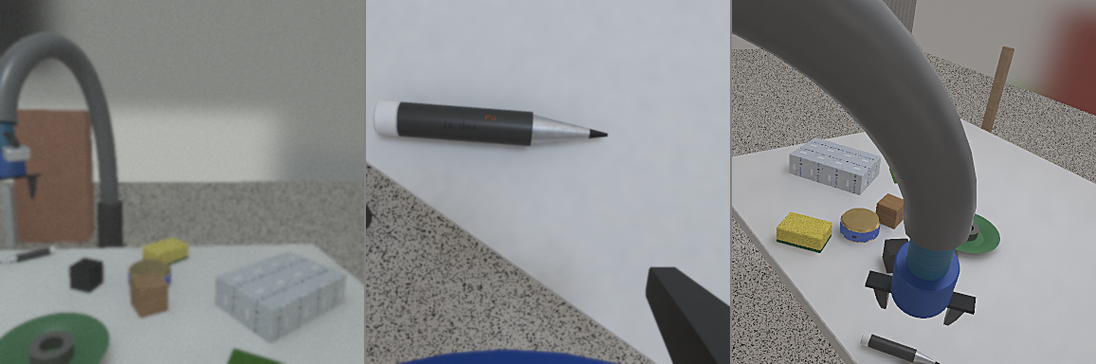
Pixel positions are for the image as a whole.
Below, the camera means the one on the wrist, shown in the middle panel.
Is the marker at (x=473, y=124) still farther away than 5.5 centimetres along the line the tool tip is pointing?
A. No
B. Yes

B

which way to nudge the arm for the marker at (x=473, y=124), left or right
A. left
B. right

A

